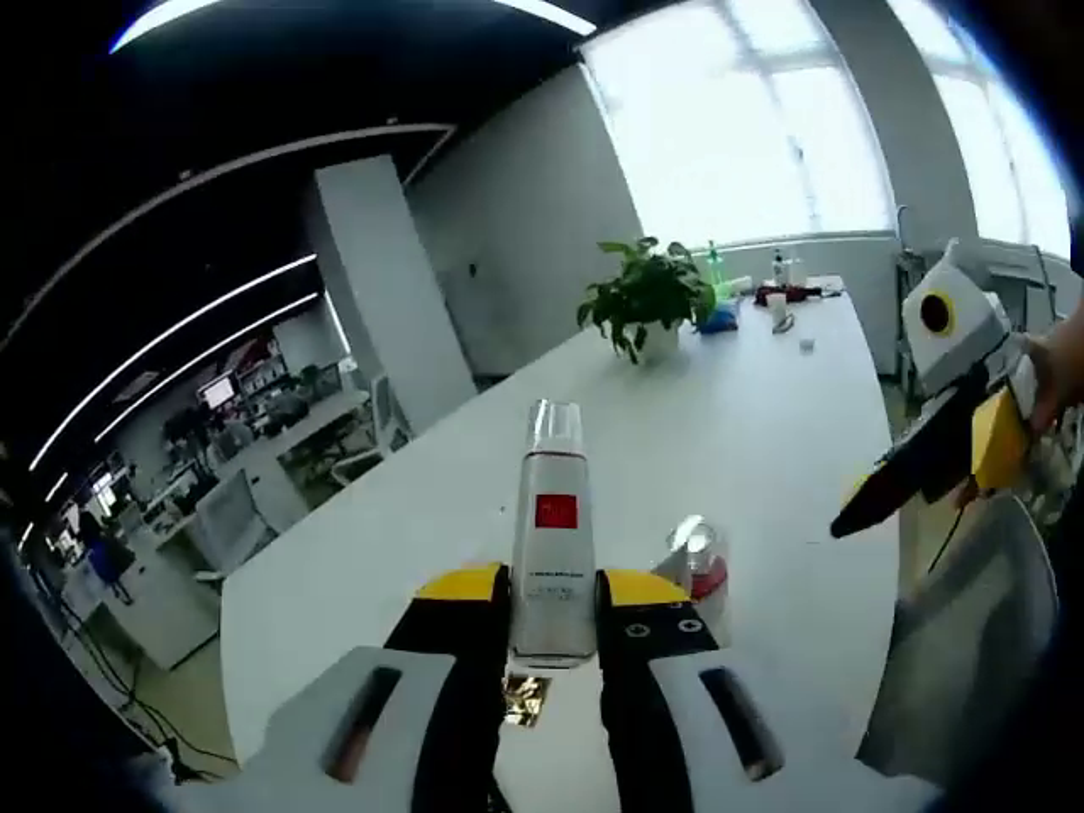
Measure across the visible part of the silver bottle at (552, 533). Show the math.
Actual size ~ 2.4 cm
Edges: (515, 533), (591, 533)
Size in the image = 591 - 515 = 76 px
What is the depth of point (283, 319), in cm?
438.1
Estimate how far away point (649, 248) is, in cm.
93.9
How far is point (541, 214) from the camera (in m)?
2.65
